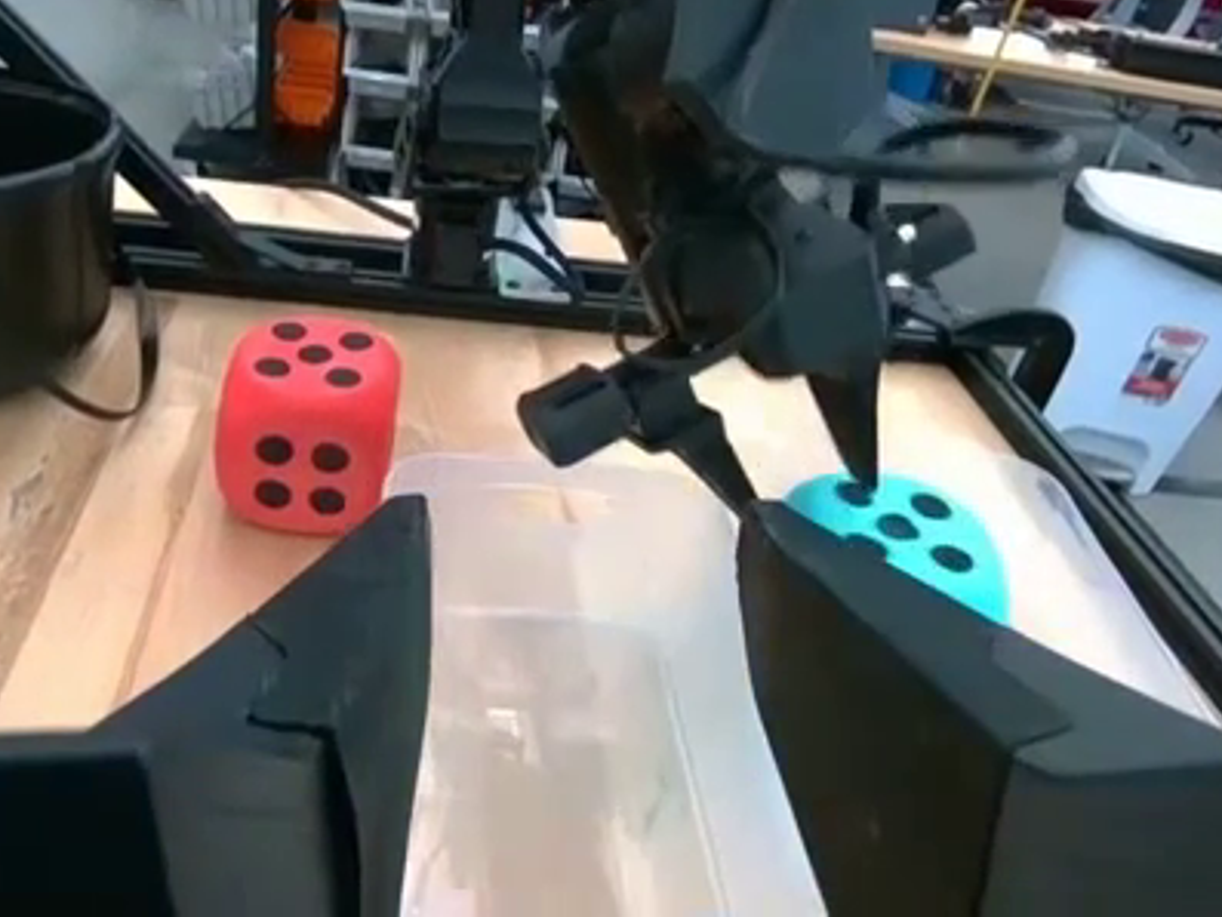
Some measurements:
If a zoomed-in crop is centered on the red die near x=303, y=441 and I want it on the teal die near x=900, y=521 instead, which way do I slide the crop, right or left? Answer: right
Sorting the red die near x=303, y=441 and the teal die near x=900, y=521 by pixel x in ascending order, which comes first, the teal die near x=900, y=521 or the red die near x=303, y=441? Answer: the red die
